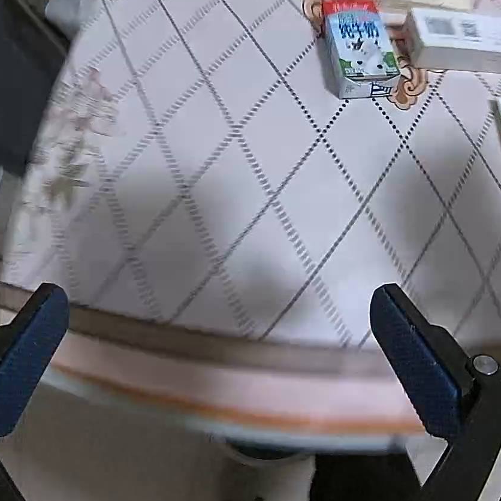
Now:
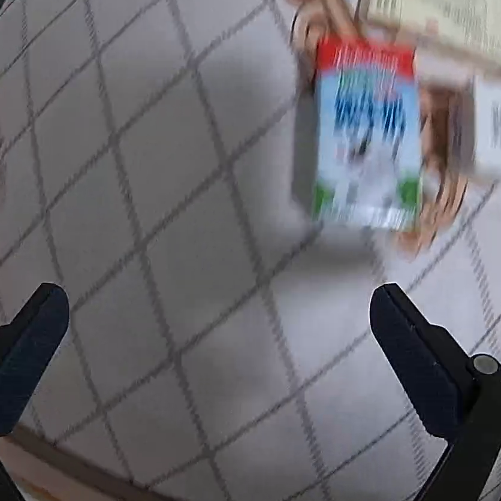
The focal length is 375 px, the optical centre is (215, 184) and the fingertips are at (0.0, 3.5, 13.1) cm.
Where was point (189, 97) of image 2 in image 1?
[251, 48]
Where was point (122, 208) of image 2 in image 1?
[220, 113]
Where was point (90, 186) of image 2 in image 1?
[192, 107]
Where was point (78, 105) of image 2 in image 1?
[173, 64]
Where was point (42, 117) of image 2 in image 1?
[145, 75]
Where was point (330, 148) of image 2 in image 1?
[342, 43]
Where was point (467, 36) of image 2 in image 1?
out of view
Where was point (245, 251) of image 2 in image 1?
[305, 120]
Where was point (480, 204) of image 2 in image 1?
[439, 78]
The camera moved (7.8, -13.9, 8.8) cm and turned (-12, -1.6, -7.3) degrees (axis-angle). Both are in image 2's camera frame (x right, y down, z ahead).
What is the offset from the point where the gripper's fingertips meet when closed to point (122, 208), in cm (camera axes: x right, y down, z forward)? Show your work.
Same point in image 1: (220, 113)
Lens distortion: small
Corrected for the turn = (220, 113) rotated by (12, 1.6, 7.3) degrees = (246, 29)
Disparity in y = 29 - 208 = -179 px
Pixels from centre = 29 - 184 = -155 px
Depth = (focal length * move down - pixels from centre * move ahead) / disparity = (375 * (-13.9) - (-155) * 8.8) / (-179) = (-5212.5 - (-1364)) / (-179) = -3848.5 / (-179) = 21.5 cm
Right of the camera = (x - centre x) * depth / focal length = (122 - 215) * 21.5 / 375 = -5.3 cm
Down from the camera = (y - centre y) * depth / focal length = (208 - 184) * 21.5 / 375 = 1.4 cm
From the fingertips = (right, down, depth) - fingertips = (-5.3, 1.4, 21.5) - (0.0, 3.5, 13.1) = (-5.3, -2.1, 8.4) cm
If I closed now, would that point be between the fingertips? no
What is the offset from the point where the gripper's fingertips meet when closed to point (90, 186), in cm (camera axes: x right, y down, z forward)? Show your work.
Same point in image 1: (192, 107)
Lens distortion: small
Corrected for the turn = (192, 107) rotated by (12, 1.6, 7.3) degrees = (217, 19)
Disparity in y = 19 - 186 = -167 px
Pixels from centre = 19 - 184 = -165 px
Depth = (focal length * move down - pixels from centre * move ahead) / disparity = (375 * (-13.9) - (-165) * 8.8) / (-167) = (-5212.5 - (-1452)) / (-167) = -3760.5 / (-167) = 22.5 cm
Right of the camera ~ -7.8 cm
Down from the camera ~ 0.2 cm
From the fingertips = (right, down, depth) - fingertips = (-7.8, 0.2, 22.5) - (0.0, 3.5, 13.1) = (-7.8, -3.3, 9.4) cm
If I closed now, would that point be between the fingertips? no
